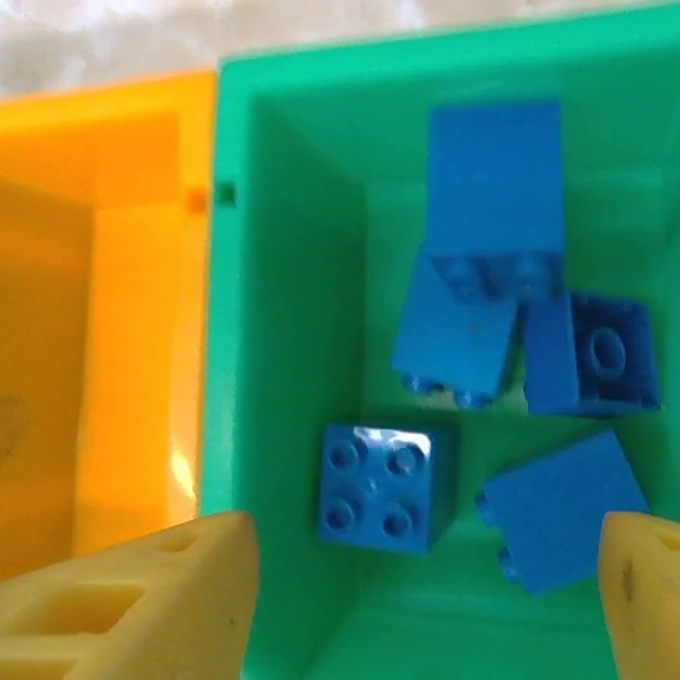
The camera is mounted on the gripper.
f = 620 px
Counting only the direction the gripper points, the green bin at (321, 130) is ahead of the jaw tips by one hundred four millimetres.
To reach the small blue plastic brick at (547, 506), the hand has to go right.
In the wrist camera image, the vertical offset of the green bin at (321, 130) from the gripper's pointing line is forty-four millimetres up.
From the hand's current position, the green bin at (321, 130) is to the left.
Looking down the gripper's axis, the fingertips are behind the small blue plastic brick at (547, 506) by fifty-five millimetres.
